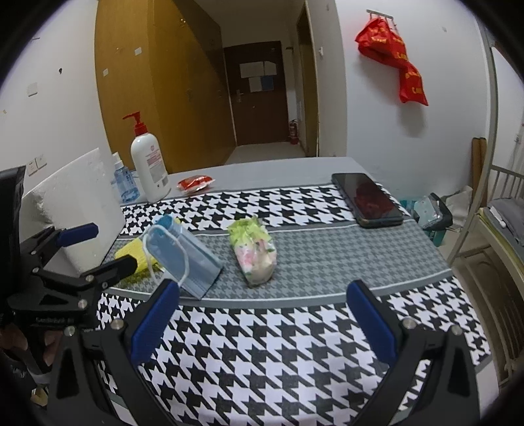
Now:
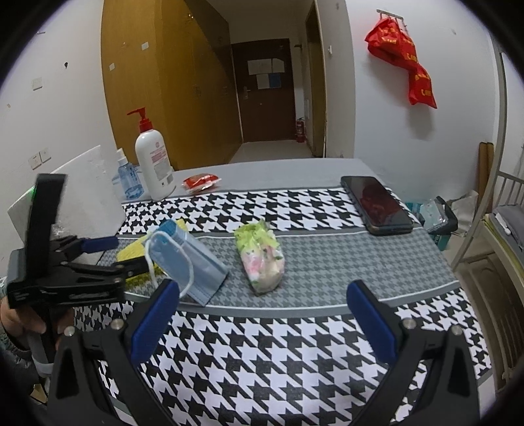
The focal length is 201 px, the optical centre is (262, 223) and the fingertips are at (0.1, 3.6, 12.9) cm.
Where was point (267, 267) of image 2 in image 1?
[259, 259]
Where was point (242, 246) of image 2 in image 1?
[235, 240]
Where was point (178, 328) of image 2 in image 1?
[175, 321]
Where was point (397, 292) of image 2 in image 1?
[388, 281]
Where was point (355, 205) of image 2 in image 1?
[346, 200]
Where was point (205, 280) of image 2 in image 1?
[200, 273]
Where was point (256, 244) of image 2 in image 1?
[249, 239]
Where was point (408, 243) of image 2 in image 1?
[399, 235]
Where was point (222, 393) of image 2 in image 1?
[219, 383]
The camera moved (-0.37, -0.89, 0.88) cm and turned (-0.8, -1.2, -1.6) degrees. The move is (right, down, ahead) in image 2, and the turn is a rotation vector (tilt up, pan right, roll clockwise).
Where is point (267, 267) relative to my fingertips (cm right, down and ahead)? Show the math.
In image 1: (259, 259)
Lens distortion: small
Without the rotation = (259, 259) rotated by (0.8, 1.2, 1.6) degrees = (262, 256)
Disparity in y = 256 - 267 = -11 px
Pixels from centre = 256 - 223 = 33 px
Depth = (focal length × move down - pixels from centre × move ahead) / disparity = (201 × (-0.89) - 33 × 0.88) / (-11) = (-178.89 - 29.04) / (-11) = -207.93 / (-11) = 18.9 cm
Right of the camera ≈ 0.5 cm
Down from the camera ≈ 4.3 cm
From the fingertips = (right, down, depth) - fingertips = (0.5, 4.3, 18.9) - (0.1, 3.6, 12.9) = (0.4, 0.7, 6.0) cm
Between the fingers? no
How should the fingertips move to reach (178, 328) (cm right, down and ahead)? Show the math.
In image 1: (175, 321)
Lens distortion: too large to triangulate
Depth ≈ 16.1 cm
Right of the camera ≈ -8.1 cm
Down from the camera ≈ 10.1 cm
From the fingertips = (right, down, depth) - fingertips = (-8.1, 10.1, 16.1) - (0.1, 3.6, 12.9) = (-8.2, 6.5, 3.2) cm
Between the fingers? no
